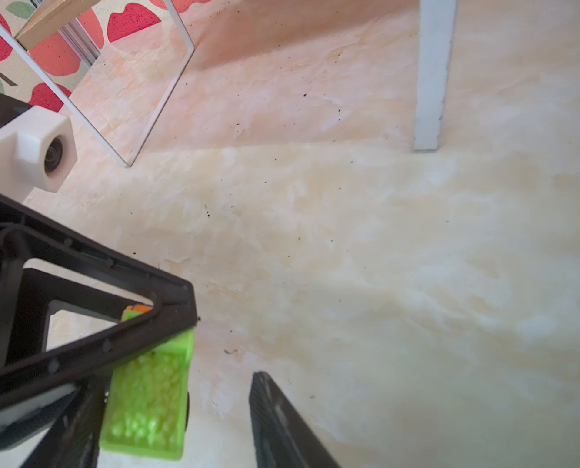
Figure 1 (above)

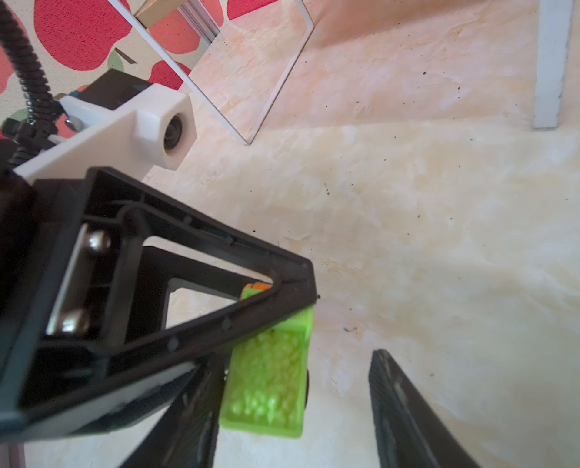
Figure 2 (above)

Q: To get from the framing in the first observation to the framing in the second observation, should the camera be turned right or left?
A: left
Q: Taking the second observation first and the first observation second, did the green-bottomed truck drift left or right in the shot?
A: left
